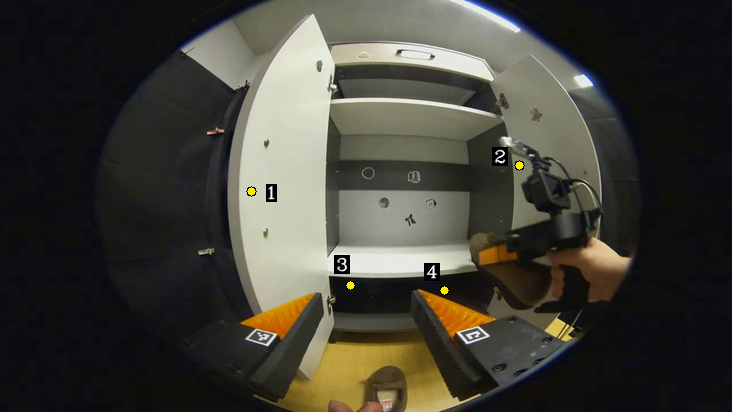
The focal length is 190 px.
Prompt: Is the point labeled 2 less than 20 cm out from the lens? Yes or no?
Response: no

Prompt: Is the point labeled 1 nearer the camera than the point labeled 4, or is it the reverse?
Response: the point labeled 1

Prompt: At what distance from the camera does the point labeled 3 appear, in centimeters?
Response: roughly 61.4 cm

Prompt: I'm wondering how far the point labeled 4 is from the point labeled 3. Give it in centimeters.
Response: roughly 34.2 cm

